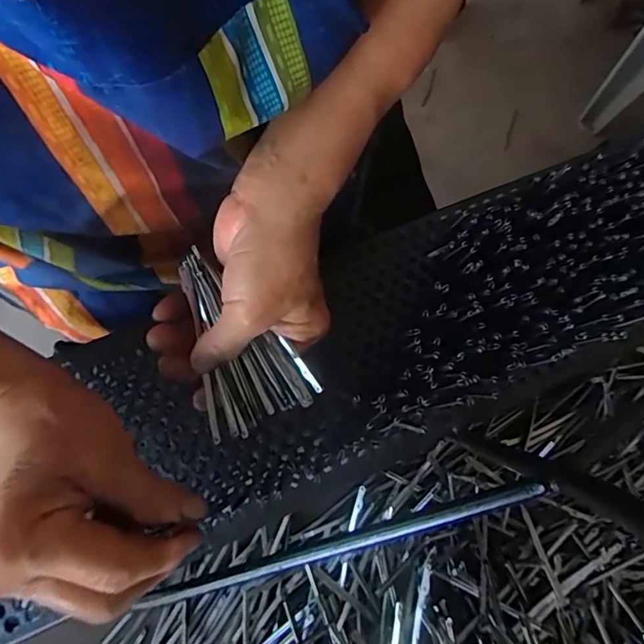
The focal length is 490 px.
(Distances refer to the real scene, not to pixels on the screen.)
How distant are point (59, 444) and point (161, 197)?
15.1 cm

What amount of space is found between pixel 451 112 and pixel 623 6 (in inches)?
24.11

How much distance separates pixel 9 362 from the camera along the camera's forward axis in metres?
0.266

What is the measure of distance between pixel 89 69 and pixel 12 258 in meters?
0.245

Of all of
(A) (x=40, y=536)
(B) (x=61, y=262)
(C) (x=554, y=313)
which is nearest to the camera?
(A) (x=40, y=536)

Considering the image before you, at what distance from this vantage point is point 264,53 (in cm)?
20.8

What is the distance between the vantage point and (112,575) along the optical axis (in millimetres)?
237

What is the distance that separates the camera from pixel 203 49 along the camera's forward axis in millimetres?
182

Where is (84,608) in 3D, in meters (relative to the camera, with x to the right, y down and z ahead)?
(-0.100, 0.118, 0.248)

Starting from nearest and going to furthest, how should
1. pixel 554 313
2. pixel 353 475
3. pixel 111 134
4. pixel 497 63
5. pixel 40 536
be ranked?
1. pixel 40 536
2. pixel 111 134
3. pixel 554 313
4. pixel 353 475
5. pixel 497 63

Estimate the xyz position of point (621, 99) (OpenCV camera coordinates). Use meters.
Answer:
(0.625, -0.468, 0.900)

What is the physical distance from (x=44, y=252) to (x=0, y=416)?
143 mm

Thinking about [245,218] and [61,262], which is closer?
[245,218]

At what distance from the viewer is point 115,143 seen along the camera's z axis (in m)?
0.253

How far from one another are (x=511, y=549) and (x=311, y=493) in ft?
0.488

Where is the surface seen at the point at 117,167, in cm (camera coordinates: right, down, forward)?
(-10.8, -8.6, 26.2)

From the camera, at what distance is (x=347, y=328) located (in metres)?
0.345

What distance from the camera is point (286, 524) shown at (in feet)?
1.285

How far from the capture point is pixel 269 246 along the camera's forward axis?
0.823ft

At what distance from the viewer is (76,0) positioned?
138mm

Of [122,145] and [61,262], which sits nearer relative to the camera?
[122,145]

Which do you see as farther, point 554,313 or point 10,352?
point 554,313

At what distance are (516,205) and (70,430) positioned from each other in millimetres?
280
